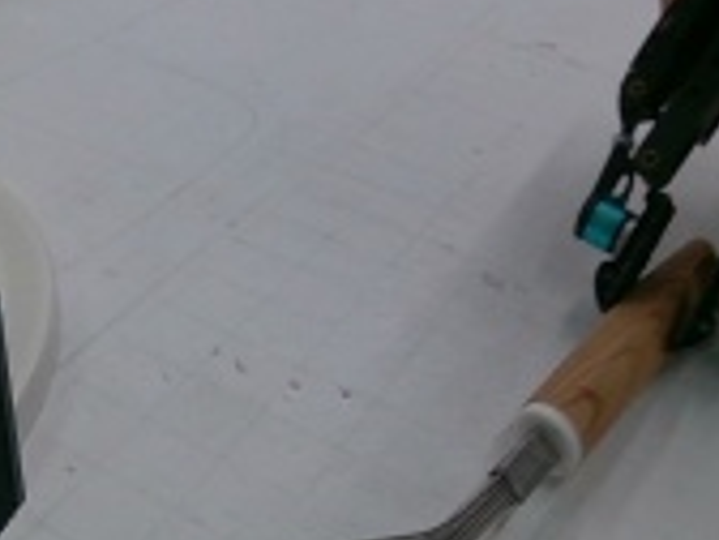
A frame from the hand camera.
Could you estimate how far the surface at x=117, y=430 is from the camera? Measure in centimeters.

That's 23.8 centimeters.

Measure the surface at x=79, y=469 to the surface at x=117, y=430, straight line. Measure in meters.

Around 0.015 meters, point to point.

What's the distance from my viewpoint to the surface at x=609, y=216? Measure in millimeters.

Roughly 286 millimeters from the viewpoint.

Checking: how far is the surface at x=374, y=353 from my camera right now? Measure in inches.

Estimated at 10.8 inches.

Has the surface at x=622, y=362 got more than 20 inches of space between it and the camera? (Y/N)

N

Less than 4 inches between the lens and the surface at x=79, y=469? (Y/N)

N

